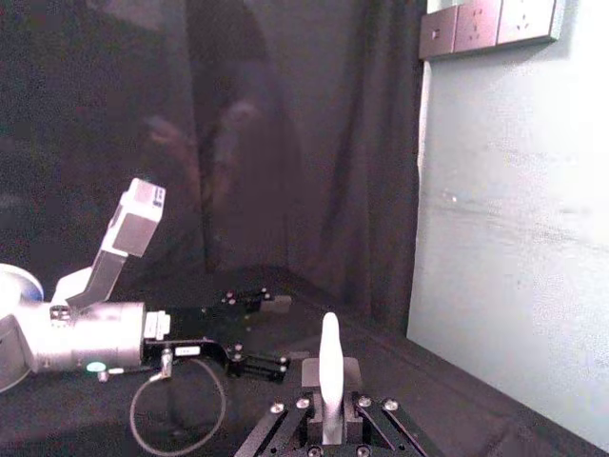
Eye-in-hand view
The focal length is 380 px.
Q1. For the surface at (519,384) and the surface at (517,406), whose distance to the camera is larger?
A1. The surface at (519,384).

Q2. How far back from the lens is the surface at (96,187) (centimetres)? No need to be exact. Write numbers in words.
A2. Sixty-nine centimetres.

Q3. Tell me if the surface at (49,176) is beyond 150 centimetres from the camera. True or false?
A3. False.

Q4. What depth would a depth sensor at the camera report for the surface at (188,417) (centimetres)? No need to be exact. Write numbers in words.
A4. Forty-one centimetres.

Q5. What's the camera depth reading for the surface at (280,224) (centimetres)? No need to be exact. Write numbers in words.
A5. Eighty-seven centimetres.

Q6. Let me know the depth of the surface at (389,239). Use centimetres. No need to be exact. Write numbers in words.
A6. Ninety centimetres.

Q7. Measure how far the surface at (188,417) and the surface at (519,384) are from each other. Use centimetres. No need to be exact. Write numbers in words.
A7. Sixty-seven centimetres.

